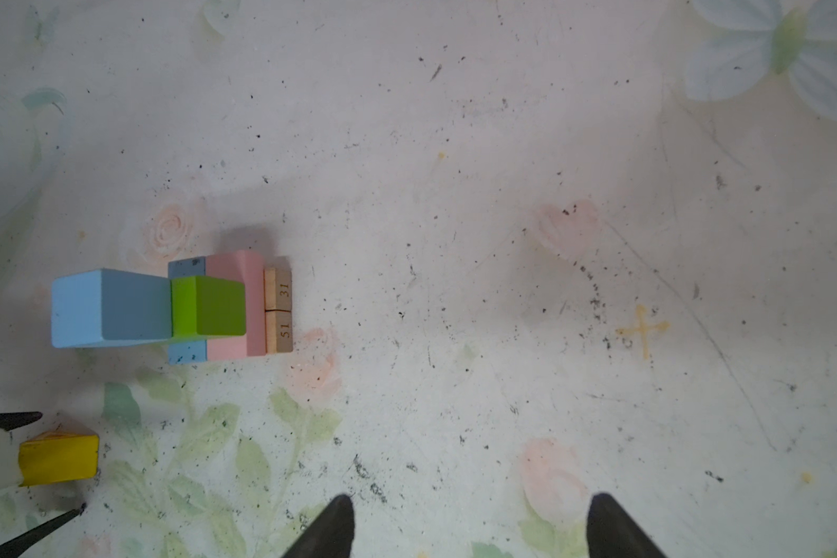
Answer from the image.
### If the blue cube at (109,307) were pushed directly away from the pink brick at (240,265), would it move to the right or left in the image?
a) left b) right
a

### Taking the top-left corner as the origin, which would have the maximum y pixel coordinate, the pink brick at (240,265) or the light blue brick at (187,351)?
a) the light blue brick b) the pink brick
a

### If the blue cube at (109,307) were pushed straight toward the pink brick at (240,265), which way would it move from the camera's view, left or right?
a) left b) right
b

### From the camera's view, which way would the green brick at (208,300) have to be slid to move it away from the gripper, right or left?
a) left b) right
a

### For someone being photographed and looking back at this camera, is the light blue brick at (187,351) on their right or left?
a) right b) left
a

